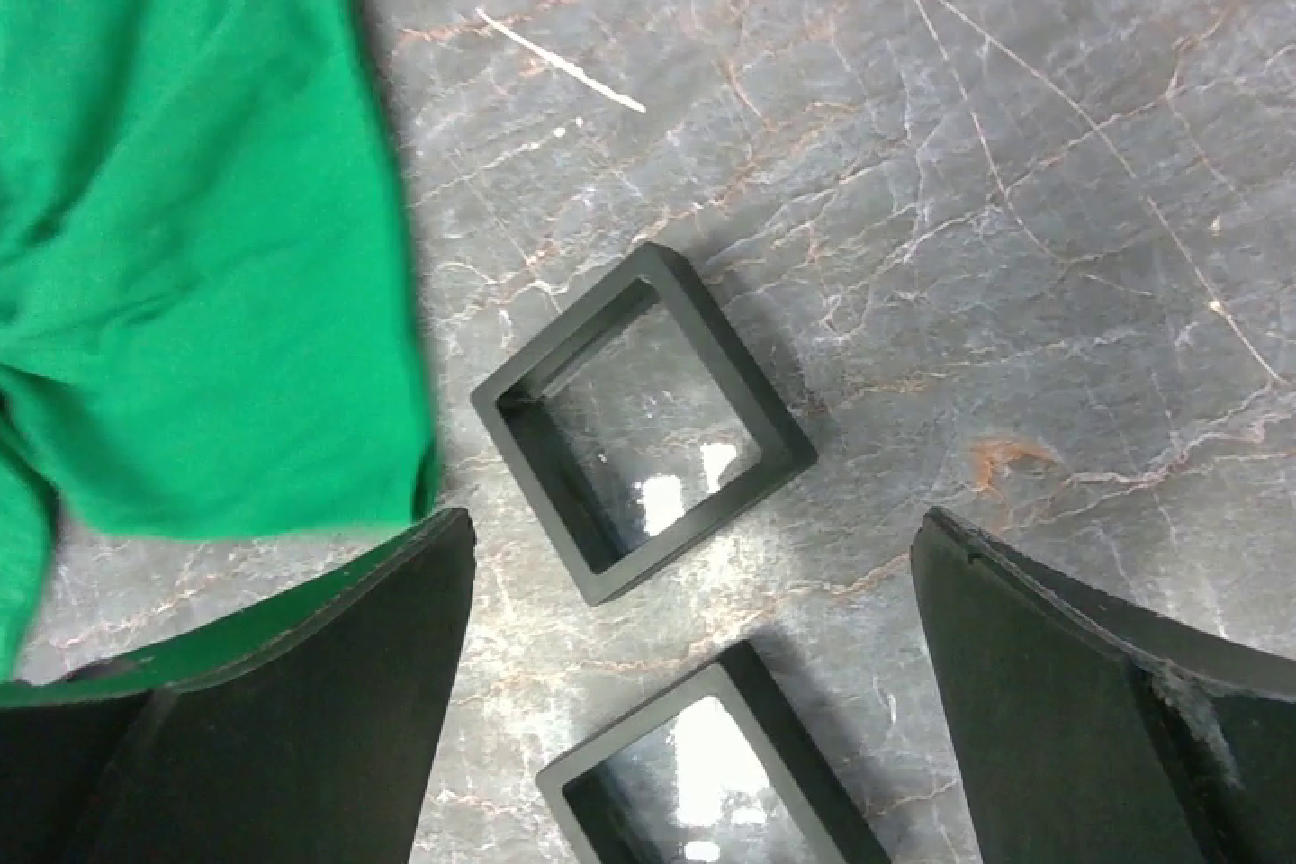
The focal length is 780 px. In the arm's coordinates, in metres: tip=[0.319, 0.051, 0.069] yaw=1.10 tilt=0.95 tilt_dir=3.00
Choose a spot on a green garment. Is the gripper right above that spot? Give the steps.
Green garment: pixel (186, 387)
Going straight down, the gripper lands at: (769, 500)
Error right in the picture ≈ -0.237 m
Error up in the picture ≈ 0.033 m
Picture right, in the arm's axes = (cos(yaw), sin(yaw)) = (cos(1.10), sin(1.10)) = (0.454, 0.891)
Picture up, in the arm's axes = (-sin(yaw), cos(yaw)) = (-0.891, 0.454)
Move = error right · picture right + error up · picture up = -0.237 · (0.454, 0.891) + 0.033 · (-0.891, 0.454) = (-0.137, -0.196) m
New position = tip + move = (0.319, 0.051) + (-0.137, -0.196) = (0.182, -0.145) m
Length of the move = √((-0.137)² + (-0.196)²) = 0.239 m
Lined up (within 0.02 m)? 0.239 ≥ 0.02, so no
